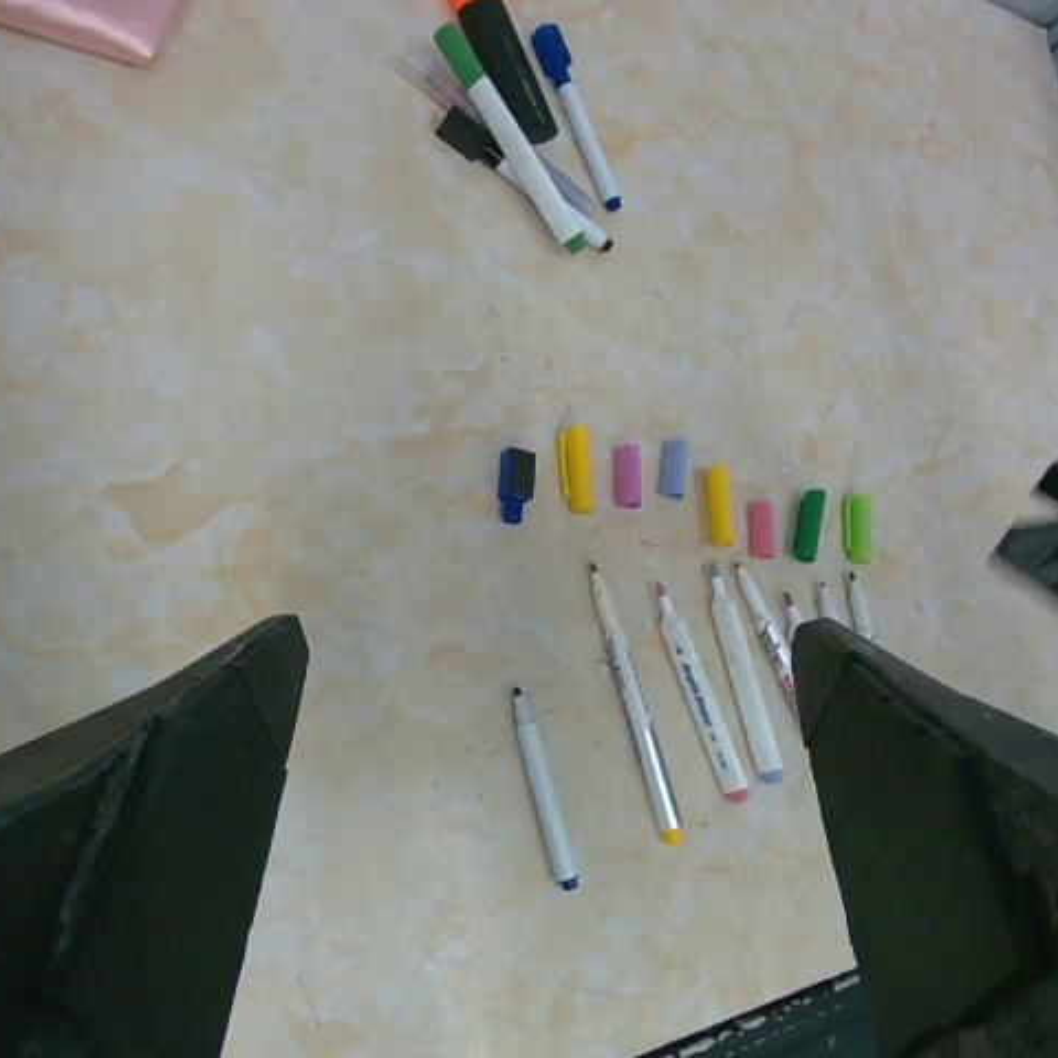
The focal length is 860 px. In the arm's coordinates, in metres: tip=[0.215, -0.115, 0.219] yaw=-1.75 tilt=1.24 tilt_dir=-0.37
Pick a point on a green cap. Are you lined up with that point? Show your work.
Green cap: at (450, 38)
Spot straight below the gripper: (290, 732)
Gap right in the picture ≈ 0.035 m
Gap up in the picture ≈ 0.322 m
Picture right, in the arm's axes = (cos(yaw), sin(yaw)) = (cos(-1.75), sin(-1.75)) = (-0.178, -0.984)
Picture up, in the arm's axes = (-sin(yaw), cos(yaw)) = (0.984, -0.178)
Move = gap right * picture right + gap up * picture up = 0.035 * (-0.178, -0.984) + 0.322 * (0.984, -0.178) = (0.311, -0.092) m
Goal = tip + move = (0.215, -0.115) + (0.311, -0.092) = (0.526, -0.207) m
Distance to move = sqrt(0.311^2 + (-0.092)^2) = 0.324 m
Lined up (within 0.02 m)? 0.324 >= 0.02, so no
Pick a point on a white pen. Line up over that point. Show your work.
White pen: at (691, 671)
Spot straight below the gripper: (290, 732)
Gap right in the picture ≈ 0.184 m
Gap up in the picture ≈ 0.036 m
Picture right, in the arm's axes = (cos(yaw), sin(yaw)) = (cos(-1.75), sin(-1.75)) = (-0.178, -0.984)
Picture up, in the arm's axes = (-sin(yaw), cos(yaw)) = (0.984, -0.178)
Move = gap right * picture right + gap up * picture up = 0.184 * (-0.178, -0.984) + 0.036 * (0.984, -0.178) = (0.003, -0.187) m
Goal = tip + move = (0.215, -0.115) + (0.003, -0.187) = (0.218, -0.302) m
Distance to move = sqrt(0.003^2 + (-0.187)^2) = 0.187 m
Lined up to begin with (within 0.02 m)? 0.187 >= 0.02, so no
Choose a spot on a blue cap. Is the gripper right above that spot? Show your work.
Blue cap: at (547, 42)
Spot straight below the gripper: (290, 732)
Gap right in the picture ≈ 0.092 m
Gap up in the picture ≈ 0.360 m
Picture right, in the arm's axes = (cos(yaw), sin(yaw)) = (cos(-1.75), sin(-1.75)) = (-0.178, -0.984)
Picture up, in the arm's axes = (-sin(yaw), cos(yaw)) = (0.984, -0.178)
Move = gap right * picture right + gap up * picture up = 0.092 * (-0.178, -0.984) + 0.360 * (0.984, -0.178) = (0.338, -0.155) m
Goal = tip + move = (0.215, -0.115) + (0.338, -0.155) = (0.553, -0.270) m
Distance to move = sqrt(0.338^2 + (-0.155)^2) = 0.372 m
Lined up (within 0.02 m)? 0.372 >= 0.02, so no
